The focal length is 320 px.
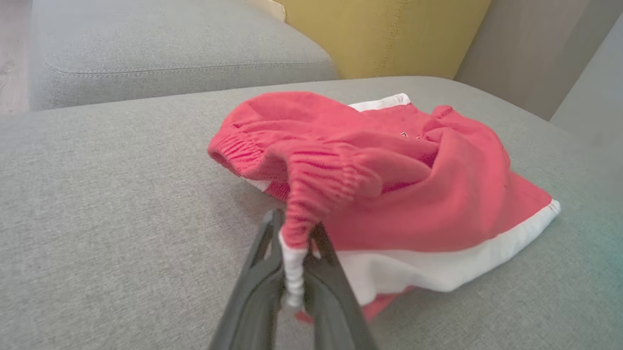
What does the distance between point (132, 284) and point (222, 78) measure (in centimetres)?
45.9

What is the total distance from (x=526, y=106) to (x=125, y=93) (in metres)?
0.842

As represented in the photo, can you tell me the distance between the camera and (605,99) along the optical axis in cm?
83.8

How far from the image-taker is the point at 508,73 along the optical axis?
0.777m

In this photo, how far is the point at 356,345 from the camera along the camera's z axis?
0.061 metres

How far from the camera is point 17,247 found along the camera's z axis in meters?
0.148

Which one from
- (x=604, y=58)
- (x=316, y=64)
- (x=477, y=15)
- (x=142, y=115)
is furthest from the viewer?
(x=604, y=58)

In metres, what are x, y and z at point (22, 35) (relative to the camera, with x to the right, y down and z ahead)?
(-1.300, -0.634, 1.324)

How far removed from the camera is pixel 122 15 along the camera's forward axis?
1.840 ft

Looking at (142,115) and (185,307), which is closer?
(185,307)

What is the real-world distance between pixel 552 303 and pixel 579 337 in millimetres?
22

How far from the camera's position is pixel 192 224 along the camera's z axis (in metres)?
0.182

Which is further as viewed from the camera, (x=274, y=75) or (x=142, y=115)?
(x=274, y=75)

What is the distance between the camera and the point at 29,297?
13.0cm

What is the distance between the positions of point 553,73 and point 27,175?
938 mm

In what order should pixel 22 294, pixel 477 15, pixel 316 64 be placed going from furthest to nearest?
pixel 477 15
pixel 316 64
pixel 22 294

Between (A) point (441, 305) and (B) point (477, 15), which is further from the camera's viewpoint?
(B) point (477, 15)

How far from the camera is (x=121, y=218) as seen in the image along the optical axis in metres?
0.176

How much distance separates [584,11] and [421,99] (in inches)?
18.36

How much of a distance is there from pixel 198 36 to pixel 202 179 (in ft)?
1.465

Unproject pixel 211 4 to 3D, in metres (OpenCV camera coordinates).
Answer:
(-0.237, -0.403, 0.747)

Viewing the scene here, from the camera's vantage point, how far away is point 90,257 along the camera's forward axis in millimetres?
152

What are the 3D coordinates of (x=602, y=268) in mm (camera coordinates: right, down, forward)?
(225, 72, 246)
